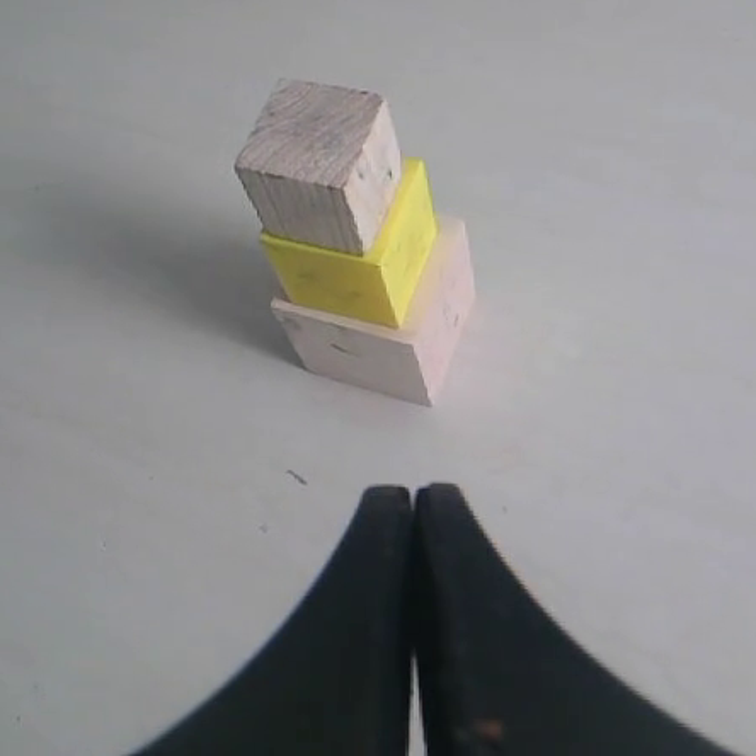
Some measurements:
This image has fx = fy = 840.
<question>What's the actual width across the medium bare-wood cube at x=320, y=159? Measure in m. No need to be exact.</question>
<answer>0.07m.</answer>
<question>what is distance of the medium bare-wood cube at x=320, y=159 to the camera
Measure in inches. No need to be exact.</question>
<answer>13in.</answer>
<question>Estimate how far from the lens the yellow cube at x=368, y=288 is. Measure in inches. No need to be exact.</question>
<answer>15in.</answer>
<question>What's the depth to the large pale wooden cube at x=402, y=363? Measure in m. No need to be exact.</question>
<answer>0.43m.</answer>
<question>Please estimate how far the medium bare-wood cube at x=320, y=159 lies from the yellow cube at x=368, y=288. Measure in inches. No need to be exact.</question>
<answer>3in.</answer>
